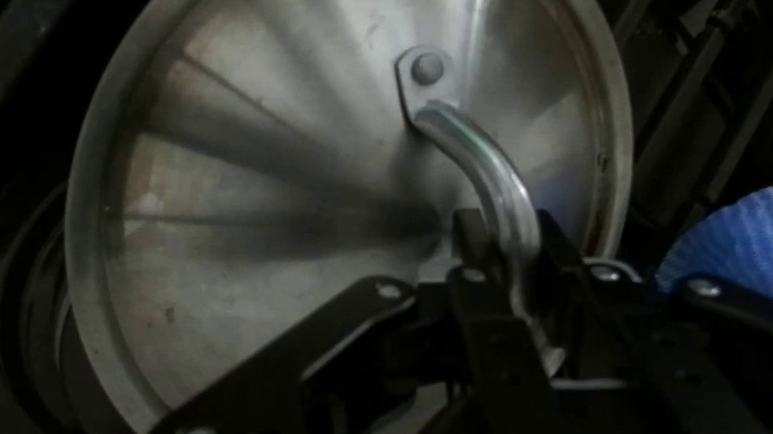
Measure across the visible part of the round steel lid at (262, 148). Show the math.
Actual size ≈ 16.9 cm
Edges: (65, 226), (602, 15)
Apparent size = √((602 - 65)² + (226 - 15)²) = 577 px
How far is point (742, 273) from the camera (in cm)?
23.8
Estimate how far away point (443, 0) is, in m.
0.167
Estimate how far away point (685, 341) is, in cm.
9.8
